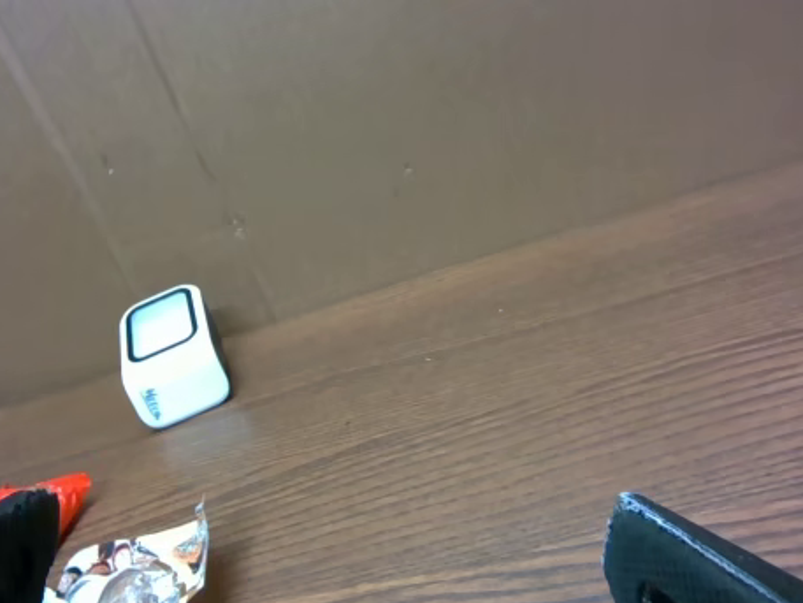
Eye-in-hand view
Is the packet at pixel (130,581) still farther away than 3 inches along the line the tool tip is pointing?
yes
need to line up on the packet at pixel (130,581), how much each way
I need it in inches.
4.5 to the left; 8.1 down
